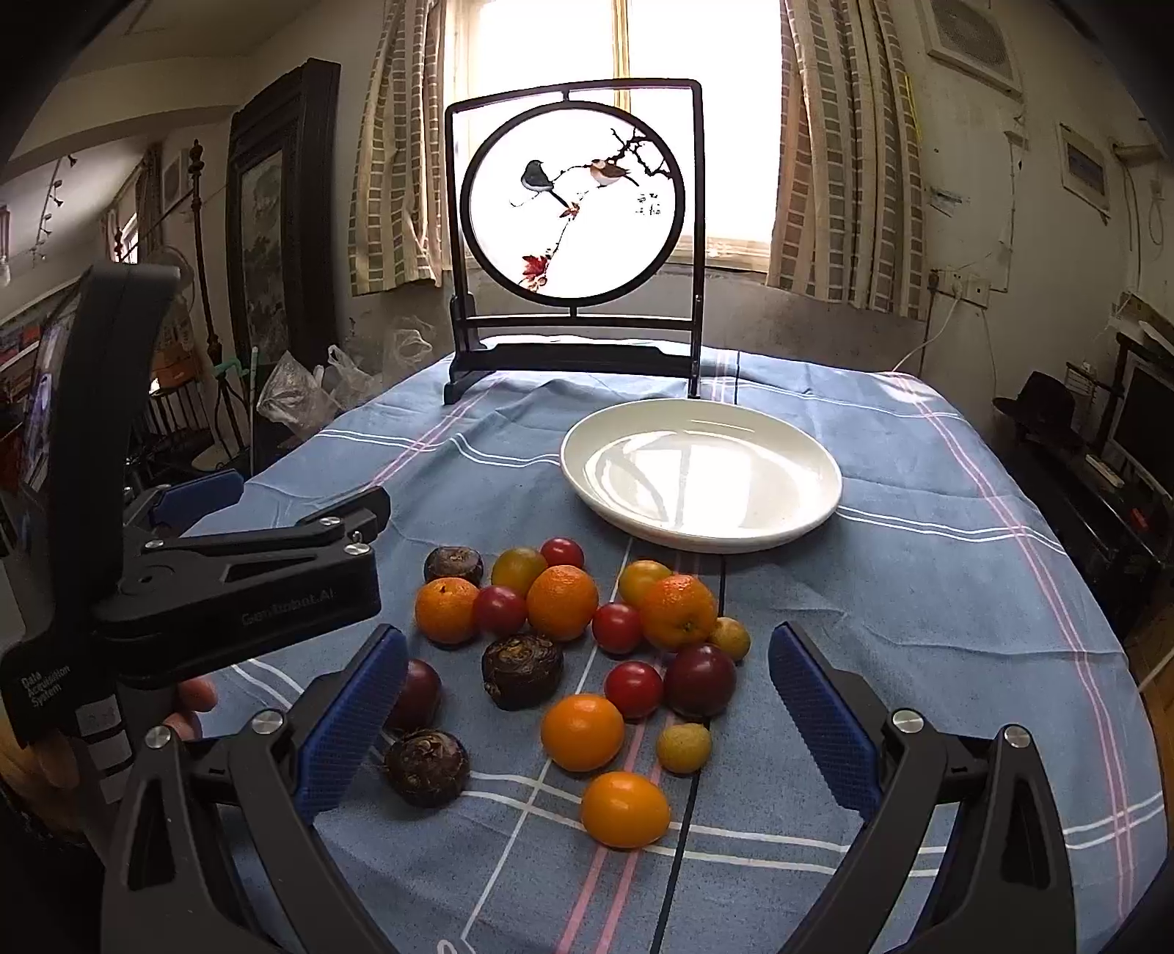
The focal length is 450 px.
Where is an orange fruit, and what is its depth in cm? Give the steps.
Position in the image: (564, 597)
Edge pixels: (531, 586), (591, 618)
Apparent span = sqrt((591 - 531)^2 + (618 - 586)^2) = 68 px
Physical span ≈ 3.9 cm
Distance from the camera = focal length * physical span / apparent span = 450 * 3.9 / 68 = 25.8 cm
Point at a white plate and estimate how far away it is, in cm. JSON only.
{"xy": [695, 475], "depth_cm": 41.6}
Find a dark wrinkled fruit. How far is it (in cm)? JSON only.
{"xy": [425, 766], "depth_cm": 17.4}
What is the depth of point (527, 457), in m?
0.464
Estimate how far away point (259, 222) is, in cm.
114.1
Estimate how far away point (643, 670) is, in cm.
21.4
